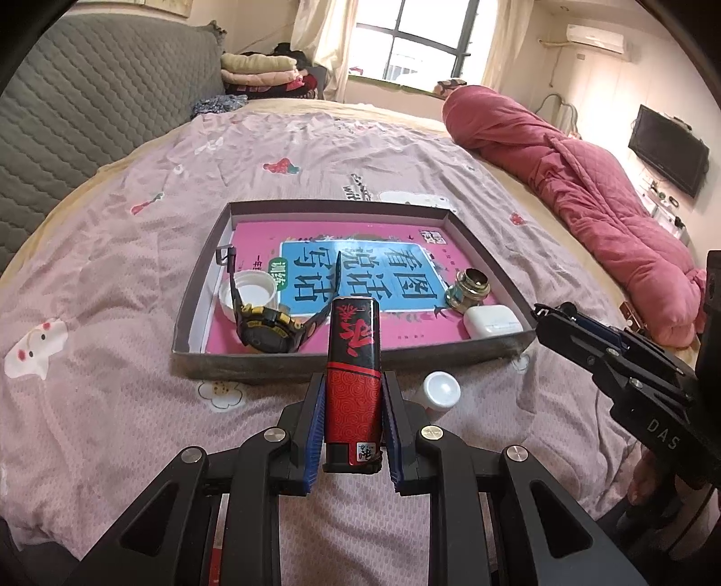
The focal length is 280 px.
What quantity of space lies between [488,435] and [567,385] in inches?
4.60

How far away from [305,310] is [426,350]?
0.11 metres

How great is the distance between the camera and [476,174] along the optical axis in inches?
25.45

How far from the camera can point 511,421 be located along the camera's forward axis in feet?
0.64

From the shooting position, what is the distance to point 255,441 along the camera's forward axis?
74 mm

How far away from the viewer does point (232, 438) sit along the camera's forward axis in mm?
153

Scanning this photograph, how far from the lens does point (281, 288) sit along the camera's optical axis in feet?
0.82

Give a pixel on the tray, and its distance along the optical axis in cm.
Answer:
(253,360), 16.4 cm

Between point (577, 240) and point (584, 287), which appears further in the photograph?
point (577, 240)

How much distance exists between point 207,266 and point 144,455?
0.18 metres

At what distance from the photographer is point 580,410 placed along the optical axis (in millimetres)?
195

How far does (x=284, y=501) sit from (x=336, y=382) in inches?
3.70

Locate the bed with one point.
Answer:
(112,280)

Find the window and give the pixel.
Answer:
[415,40]

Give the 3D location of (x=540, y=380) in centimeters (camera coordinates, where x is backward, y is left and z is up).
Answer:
(-21.8, -17.6, -6.8)

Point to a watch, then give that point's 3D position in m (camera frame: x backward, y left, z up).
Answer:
(266, 326), at (-0.169, 0.056, -0.011)

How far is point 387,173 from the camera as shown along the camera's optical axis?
1.723 feet

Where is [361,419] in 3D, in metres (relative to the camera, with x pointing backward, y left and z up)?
(-0.104, -0.002, -0.044)

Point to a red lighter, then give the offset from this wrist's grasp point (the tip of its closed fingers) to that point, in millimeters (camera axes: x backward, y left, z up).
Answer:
(354, 374), offset (17, 0, 8)

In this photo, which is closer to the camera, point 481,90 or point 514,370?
point 514,370

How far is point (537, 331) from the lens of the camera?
135mm

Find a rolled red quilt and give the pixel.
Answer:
(572, 189)

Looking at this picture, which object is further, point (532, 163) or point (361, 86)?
point (361, 86)
